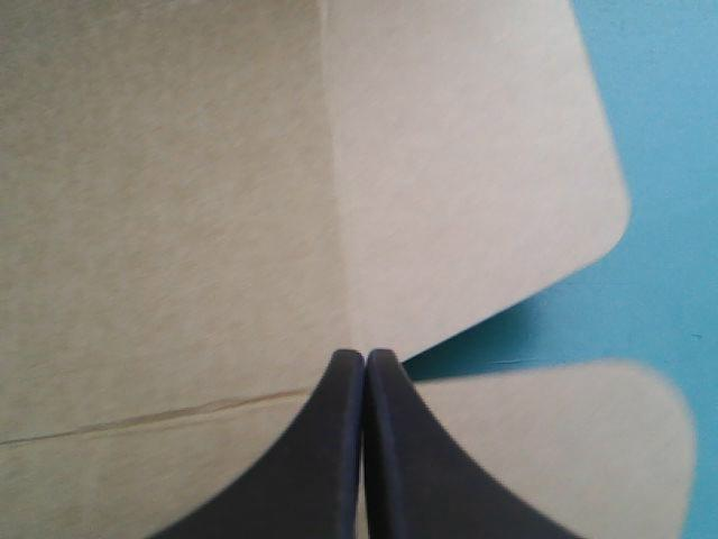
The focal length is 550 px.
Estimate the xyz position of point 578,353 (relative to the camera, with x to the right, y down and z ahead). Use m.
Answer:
(0.090, 0.045, 0.227)

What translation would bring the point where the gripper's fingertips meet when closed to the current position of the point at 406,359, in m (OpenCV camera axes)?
(0.019, 0.016, 0.105)

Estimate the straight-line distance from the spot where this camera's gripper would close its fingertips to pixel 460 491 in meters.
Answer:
0.05

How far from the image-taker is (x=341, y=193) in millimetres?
266

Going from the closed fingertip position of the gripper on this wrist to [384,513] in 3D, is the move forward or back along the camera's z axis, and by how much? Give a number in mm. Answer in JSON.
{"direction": "back", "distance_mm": 54}

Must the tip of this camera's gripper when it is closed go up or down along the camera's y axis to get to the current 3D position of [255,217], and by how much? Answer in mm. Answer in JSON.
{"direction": "up", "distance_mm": 44}

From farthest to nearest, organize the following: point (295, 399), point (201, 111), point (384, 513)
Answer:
1. point (201, 111)
2. point (295, 399)
3. point (384, 513)

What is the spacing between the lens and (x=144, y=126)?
284 millimetres

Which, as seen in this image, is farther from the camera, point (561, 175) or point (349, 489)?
point (561, 175)

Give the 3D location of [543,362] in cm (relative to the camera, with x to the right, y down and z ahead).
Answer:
(7.5, 4.8, 22.6)

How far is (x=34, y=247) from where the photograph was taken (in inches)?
10.11

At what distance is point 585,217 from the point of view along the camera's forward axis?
258 millimetres

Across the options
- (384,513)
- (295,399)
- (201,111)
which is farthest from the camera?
(201,111)

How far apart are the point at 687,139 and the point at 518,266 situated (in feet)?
0.38

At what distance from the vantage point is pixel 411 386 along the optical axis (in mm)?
100

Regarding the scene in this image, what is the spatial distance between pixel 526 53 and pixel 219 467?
25.7 cm

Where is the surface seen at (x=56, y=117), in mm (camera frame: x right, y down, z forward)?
(-155, -65, 288)

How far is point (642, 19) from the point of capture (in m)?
0.32

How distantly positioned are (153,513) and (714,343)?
0.751 feet

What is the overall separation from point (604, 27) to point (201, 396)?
0.29 m

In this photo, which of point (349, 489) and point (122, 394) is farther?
point (122, 394)

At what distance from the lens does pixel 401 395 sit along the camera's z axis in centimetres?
9.6

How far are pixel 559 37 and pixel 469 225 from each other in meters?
0.14

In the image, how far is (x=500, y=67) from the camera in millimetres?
302

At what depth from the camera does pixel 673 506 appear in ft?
0.66

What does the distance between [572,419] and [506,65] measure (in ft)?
0.61
